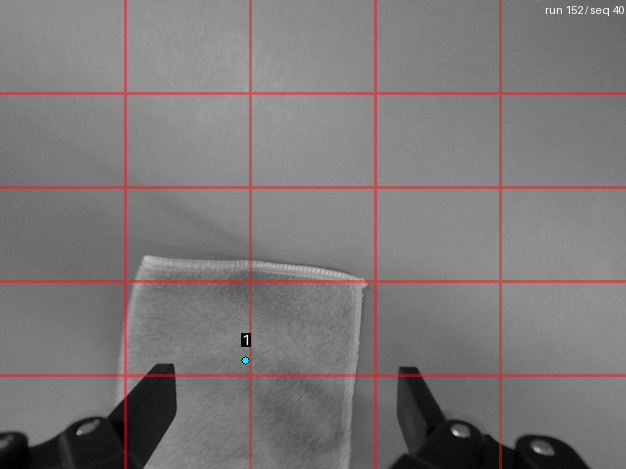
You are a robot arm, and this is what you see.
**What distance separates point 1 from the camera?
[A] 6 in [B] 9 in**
[B] 9 in

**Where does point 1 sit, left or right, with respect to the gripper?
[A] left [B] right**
[A] left

